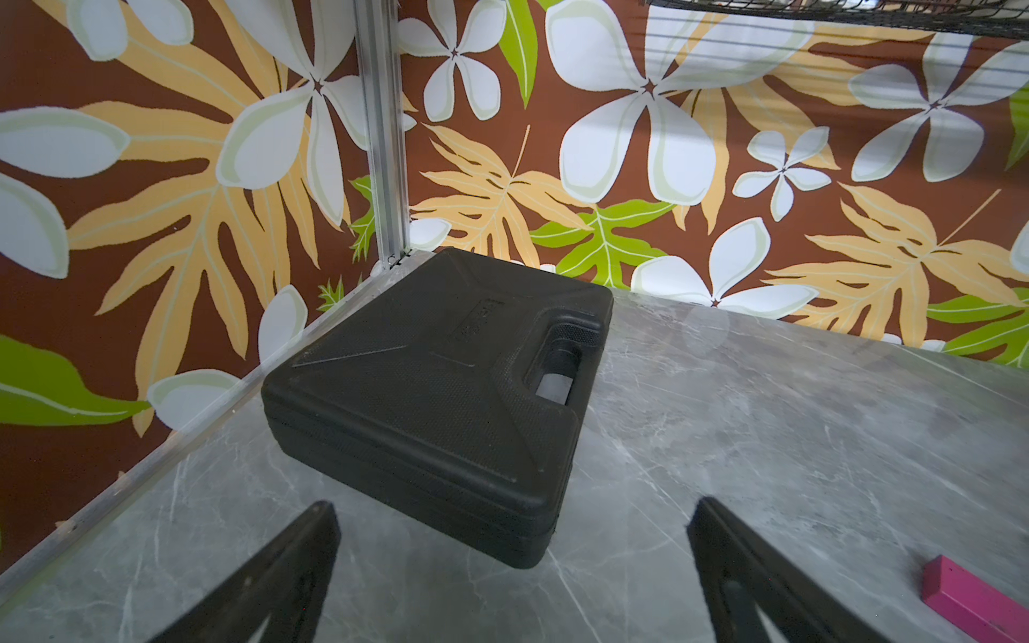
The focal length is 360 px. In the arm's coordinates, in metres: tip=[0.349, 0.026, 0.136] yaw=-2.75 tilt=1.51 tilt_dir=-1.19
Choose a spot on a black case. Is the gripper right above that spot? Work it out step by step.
Black case: pixel (405, 405)
Going straight down, the gripper lands: below the picture
Error right in the picture: about -0.055 m
Error up in the picture: about 0.097 m
Picture right, in the arm's axes = (cos(yaw), sin(yaw)) = (cos(-2.75), sin(-2.75)) = (-0.924, -0.382)
Picture up, in the arm's axes = (-sin(yaw), cos(yaw)) = (0.382, -0.924)
Move = error right * picture right + error up * picture up = -0.055 * (-0.924, -0.382) + 0.097 * (0.382, -0.924) = (0.088, -0.069) m
New position = tip + move = (0.349, 0.026) + (0.088, -0.069) = (0.437, -0.043) m
Length of the move = sqrt(0.088^2 + (-0.069)^2) = 0.112 m
Lined up (within 0.02 m)? 0.112 >= 0.02, so no
